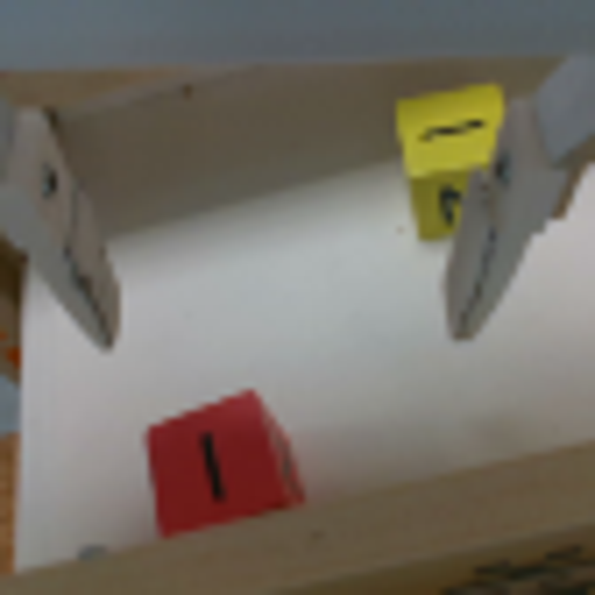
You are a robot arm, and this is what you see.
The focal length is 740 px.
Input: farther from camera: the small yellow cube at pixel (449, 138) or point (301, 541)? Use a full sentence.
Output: Seen from the camera, of the small yellow cube at pixel (449, 138) and point (301, 541) the further one is the small yellow cube at pixel (449, 138).
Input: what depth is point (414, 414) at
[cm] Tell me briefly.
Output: Point (414, 414) sits 23.0 cm from the camera.
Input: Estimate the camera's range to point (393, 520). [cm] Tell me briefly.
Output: Point (393, 520) lies at roughly 15.3 cm from the camera.
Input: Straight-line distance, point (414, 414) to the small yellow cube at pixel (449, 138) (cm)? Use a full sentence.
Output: The straight-line distance between point (414, 414) and the small yellow cube at pixel (449, 138) is 8.7 cm.
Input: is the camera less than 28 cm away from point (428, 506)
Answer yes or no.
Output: yes
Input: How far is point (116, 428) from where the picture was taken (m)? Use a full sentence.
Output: Seen from the camera, point (116, 428) lies at a depth of 0.251 m.
